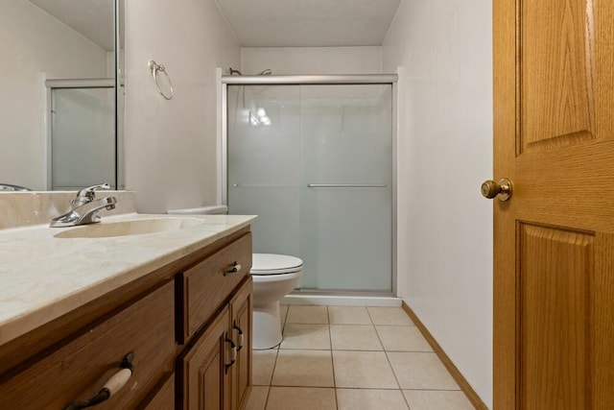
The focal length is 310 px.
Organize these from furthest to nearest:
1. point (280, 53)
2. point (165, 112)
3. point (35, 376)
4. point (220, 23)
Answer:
1. point (280, 53)
2. point (220, 23)
3. point (165, 112)
4. point (35, 376)

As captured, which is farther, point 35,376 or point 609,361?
point 609,361

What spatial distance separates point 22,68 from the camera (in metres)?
0.82

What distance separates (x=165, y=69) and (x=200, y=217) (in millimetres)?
842

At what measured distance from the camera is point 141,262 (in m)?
0.41

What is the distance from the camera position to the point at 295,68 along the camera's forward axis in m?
3.00

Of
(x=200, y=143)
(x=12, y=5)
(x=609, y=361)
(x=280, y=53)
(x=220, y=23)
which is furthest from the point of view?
(x=280, y=53)

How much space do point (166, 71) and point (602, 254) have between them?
5.70ft

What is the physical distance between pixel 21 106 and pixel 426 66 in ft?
5.88

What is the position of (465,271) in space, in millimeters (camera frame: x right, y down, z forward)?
(655, 273, 1261)

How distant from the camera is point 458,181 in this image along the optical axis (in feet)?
4.39

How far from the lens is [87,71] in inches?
41.9

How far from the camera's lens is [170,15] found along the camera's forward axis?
5.12 feet

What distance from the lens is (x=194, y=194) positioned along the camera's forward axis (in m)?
1.88

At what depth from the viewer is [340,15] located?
241 centimetres

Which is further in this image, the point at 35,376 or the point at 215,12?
the point at 215,12

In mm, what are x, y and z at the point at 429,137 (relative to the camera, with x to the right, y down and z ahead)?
(690, -379, 1724)

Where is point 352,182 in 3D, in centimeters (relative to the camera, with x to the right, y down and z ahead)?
(36, -17, 240)

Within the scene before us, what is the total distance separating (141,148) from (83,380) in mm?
1191

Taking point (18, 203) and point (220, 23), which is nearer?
point (18, 203)

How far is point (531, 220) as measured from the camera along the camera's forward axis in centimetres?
70

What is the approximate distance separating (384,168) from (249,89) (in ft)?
4.04

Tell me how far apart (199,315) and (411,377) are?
46.3 inches
